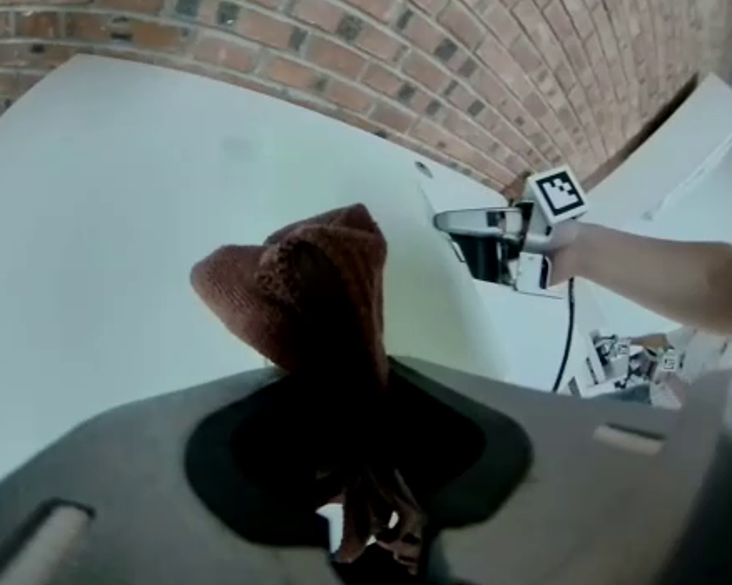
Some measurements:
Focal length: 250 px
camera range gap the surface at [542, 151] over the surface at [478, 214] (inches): 16.2
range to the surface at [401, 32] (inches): 11.7
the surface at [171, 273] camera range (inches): 7.1
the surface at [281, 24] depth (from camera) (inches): 9.6
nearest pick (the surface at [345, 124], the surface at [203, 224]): surface at [203, 224]
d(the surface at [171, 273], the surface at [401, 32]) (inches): 20.1
